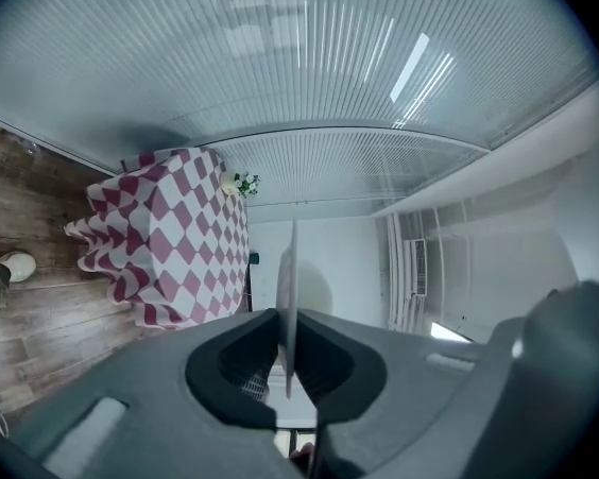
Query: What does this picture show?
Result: A sideways wide-angle view of a gripper in a room with a cloth-covered table beside ribbed translucent panels.
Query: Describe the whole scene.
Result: The view is turned on its side, showing a room with a wood-look floor, a pale wall and ribbed translucent panels. A table covered with a checkered cloth has a small green plant on it. A gripper with dark fingertips is in the foreground with a thin, pale object between them.
Query: Out of point (395, 283) and point (161, 186), which is closer in?
Result: point (161, 186)
Query: Using depth, how far is the table at (170, 239) from point (404, 308)?
Result: 338 centimetres
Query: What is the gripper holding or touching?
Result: A thin, pale, flat object seen edge-on
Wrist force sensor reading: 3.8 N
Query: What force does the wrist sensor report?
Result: 3.8 N
Query: Quick one: depth of the table at (170, 239)?
Result: 37 centimetres
